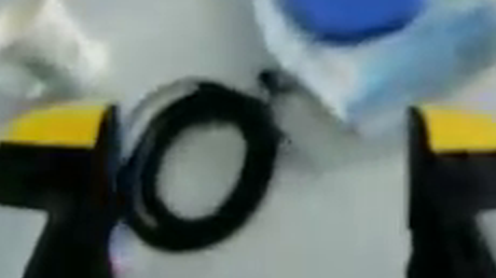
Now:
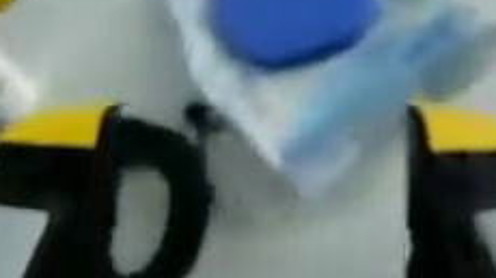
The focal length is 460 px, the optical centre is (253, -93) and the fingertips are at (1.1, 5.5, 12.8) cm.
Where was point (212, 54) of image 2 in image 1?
[285, 28]
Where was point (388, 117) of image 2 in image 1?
[432, 85]
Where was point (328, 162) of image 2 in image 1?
[388, 118]
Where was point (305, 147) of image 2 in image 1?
[367, 106]
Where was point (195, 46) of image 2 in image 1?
[269, 21]
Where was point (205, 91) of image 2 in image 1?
[279, 59]
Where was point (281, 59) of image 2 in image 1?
[346, 34]
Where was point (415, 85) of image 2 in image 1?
[454, 61]
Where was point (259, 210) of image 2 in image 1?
[328, 155]
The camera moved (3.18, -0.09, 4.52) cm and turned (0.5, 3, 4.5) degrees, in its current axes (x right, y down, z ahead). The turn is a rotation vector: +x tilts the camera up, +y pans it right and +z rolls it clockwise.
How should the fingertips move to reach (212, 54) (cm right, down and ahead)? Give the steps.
Same point in image 1: (285, 28)
Lens distortion: small
Corrected for the turn = (285, 28) rotated by (-0.5, -3, -4.5) degrees = (270, 30)
Shift in x = 270 - 212 = 58 px
Pixels from centre = 270 - 253 = 17 px
Depth = (focal length * move right - pixels from centre * move ahead) / shift = (460 * 3.18 - 17 * 4.52) / 58 = (1462.8 - 76.84) / 58 = 1385.96 / 58 = 23.9 cm
Right of the camera: about -2.2 cm
Down from the camera: about 7.9 cm
From the fingertips = (right, down, depth) - fingertips = (-2.2, 7.9, 23.9) - (1.1, 5.5, 12.8) = (-3.3, 2.4, 11.1) cm
Would closing now pinch that exact spot? no
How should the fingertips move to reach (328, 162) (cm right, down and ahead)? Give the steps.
Same point in image 1: (388, 118)
Lens distortion: too large to triangulate
Estimated depth: about 14.9 cm
Right of the camera: about 2.8 cm
Down from the camera: about 9.4 cm
From the fingertips = (right, down, depth) - fingertips = (2.8, 9.4, 14.9) - (1.1, 5.5, 12.8) = (1.7, 3.9, 2.1) cm
Would closing now pinch that exact spot? no
